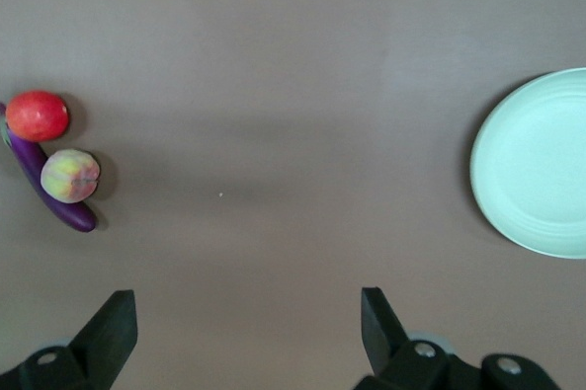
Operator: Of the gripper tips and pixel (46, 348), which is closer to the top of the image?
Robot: the gripper tips
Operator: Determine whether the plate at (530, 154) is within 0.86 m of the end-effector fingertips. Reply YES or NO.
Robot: YES
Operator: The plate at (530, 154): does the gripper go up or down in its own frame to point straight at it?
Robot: up
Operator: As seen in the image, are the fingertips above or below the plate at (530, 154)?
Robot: below
